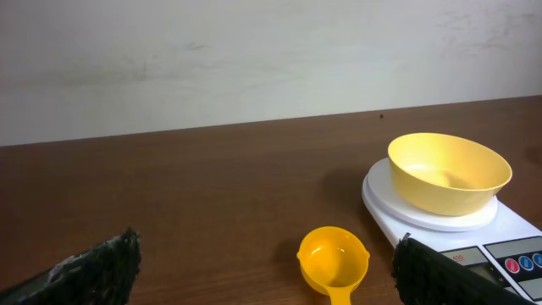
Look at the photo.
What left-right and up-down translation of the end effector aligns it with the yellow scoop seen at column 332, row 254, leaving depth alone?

Right 6.3 cm, then down 14.4 cm

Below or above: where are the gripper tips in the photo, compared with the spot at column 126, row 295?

Above

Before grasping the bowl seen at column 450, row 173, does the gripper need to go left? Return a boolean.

False

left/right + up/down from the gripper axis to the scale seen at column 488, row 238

Right 22.6 cm, then down 13.1 cm

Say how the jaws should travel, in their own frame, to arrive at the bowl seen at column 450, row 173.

Right 23.0 cm, then down 10.5 cm, then forward 23.2 cm

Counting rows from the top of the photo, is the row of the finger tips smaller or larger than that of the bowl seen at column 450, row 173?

Larger

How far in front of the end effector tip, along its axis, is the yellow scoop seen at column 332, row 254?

Approximately 13.5 cm

